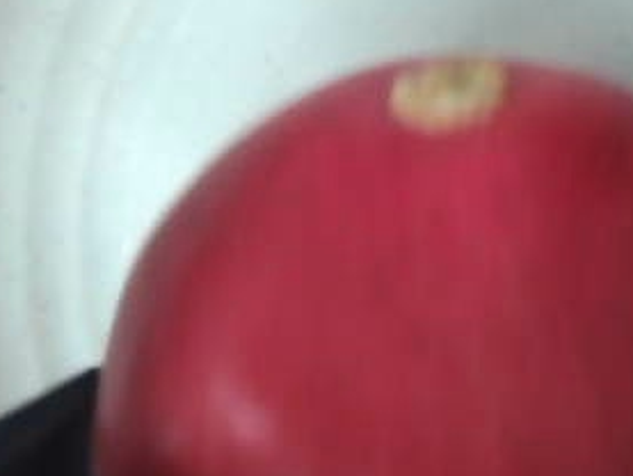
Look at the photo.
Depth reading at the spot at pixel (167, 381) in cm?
Roughly 9.1 centimeters
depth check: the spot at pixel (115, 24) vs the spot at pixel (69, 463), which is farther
The spot at pixel (115, 24)
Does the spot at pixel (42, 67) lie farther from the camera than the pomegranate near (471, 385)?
Yes
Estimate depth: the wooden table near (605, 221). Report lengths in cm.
Not found
